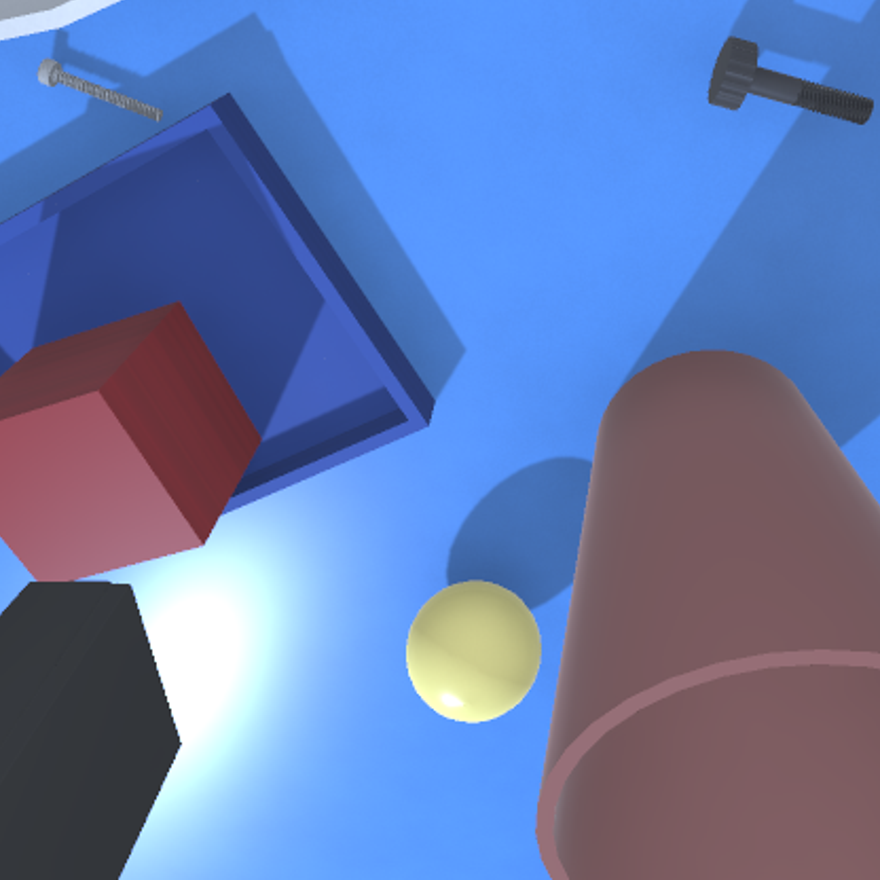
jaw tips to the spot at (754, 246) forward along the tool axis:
14.2 cm
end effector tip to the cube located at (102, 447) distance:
14.5 cm
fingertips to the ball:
16.0 cm
